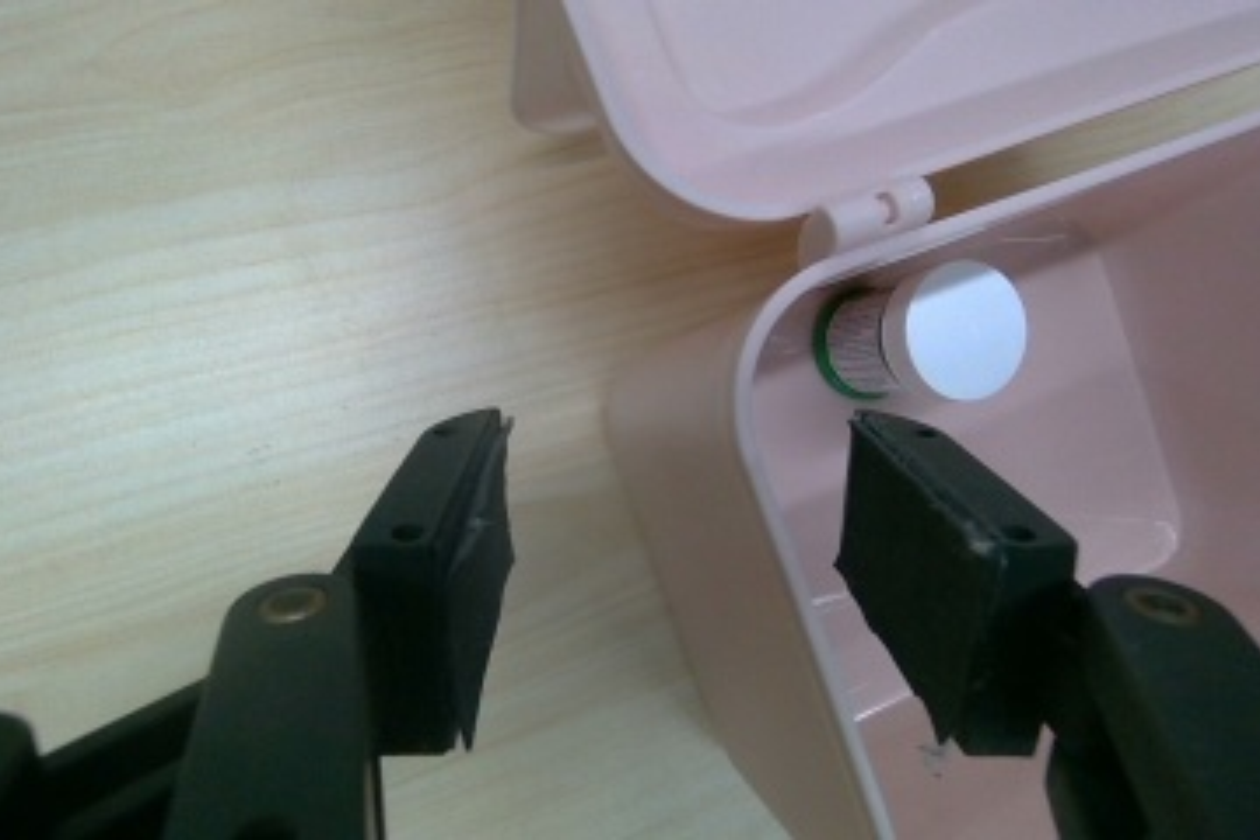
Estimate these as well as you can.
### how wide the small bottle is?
about 3.2 cm

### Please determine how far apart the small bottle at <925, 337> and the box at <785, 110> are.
about 8.7 cm

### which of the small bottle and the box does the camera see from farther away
the small bottle

